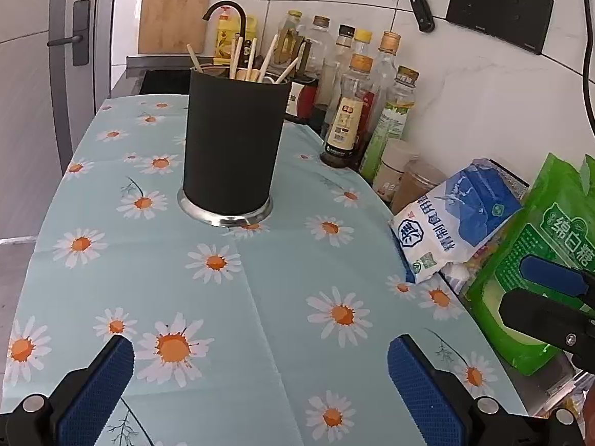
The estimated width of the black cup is 3.9 inches.
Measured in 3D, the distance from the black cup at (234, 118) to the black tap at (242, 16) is 35.2 inches.
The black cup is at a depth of 11.1 inches.
